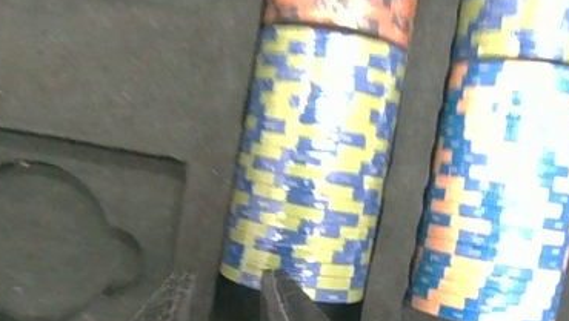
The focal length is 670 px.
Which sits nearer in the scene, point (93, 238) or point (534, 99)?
point (534, 99)

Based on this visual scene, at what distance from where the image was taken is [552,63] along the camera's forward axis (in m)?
0.17

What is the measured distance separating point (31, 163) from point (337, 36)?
3.93 inches

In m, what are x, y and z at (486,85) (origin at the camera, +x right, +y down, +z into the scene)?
(0.050, -0.019, 0.173)

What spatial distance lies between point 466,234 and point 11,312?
13.6 cm

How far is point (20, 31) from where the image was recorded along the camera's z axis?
0.584ft

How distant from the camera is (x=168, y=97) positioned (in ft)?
0.59

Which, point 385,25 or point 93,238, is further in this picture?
point 93,238

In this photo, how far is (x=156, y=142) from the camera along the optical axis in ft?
0.59

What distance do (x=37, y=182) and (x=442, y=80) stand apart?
0.399 feet

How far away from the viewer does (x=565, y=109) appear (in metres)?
0.17

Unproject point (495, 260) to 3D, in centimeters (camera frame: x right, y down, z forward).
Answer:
(5.2, 2.5, 16.8)

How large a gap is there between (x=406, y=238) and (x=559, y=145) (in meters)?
0.04

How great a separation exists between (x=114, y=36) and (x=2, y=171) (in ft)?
0.19

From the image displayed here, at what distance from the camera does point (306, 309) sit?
0.11 m

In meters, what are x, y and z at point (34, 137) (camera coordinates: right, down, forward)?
(-0.073, -0.007, 0.189)

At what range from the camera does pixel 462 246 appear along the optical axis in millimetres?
172

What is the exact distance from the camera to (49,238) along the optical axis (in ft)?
0.66

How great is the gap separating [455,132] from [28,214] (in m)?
0.13

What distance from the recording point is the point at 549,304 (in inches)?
6.76
